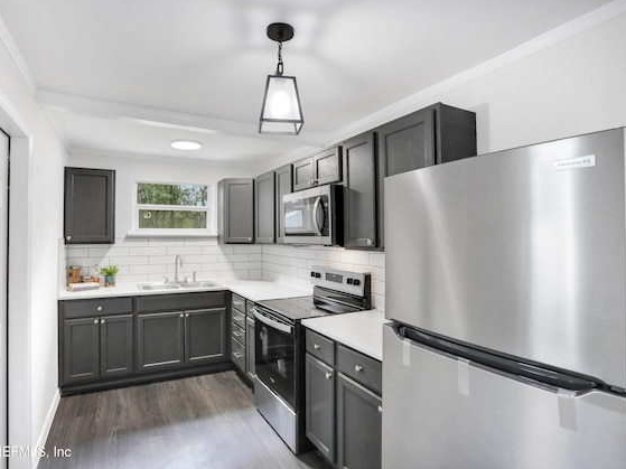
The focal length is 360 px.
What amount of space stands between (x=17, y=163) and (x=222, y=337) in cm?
252

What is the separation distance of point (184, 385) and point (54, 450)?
1.23 m

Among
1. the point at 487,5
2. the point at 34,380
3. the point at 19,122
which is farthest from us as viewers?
the point at 34,380

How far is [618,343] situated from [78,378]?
3924 mm

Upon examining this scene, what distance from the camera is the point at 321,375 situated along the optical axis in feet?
7.36

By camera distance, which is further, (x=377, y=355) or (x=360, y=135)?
(x=360, y=135)

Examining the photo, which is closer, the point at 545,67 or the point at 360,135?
the point at 545,67

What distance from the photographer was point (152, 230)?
4337mm

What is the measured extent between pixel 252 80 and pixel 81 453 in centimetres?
269

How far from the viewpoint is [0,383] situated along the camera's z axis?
1.94 meters

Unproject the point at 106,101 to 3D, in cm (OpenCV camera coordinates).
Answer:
(-143, -93, 250)

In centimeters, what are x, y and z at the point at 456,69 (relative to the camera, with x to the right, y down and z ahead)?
(81, -93, 208)

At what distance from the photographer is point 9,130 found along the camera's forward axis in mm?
1932

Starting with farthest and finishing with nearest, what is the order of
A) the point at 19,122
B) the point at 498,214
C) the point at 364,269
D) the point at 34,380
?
the point at 364,269 > the point at 34,380 > the point at 19,122 > the point at 498,214

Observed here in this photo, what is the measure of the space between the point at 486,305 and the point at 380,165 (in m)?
1.34

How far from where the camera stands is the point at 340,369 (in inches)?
81.2

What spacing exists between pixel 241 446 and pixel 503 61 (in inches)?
113

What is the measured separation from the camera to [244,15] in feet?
5.07

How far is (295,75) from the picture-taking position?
7.02ft

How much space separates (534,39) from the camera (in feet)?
5.78

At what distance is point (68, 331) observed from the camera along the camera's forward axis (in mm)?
3283

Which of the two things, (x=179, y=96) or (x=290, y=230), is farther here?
(x=290, y=230)

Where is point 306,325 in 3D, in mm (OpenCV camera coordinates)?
(-45, 600, 2406)
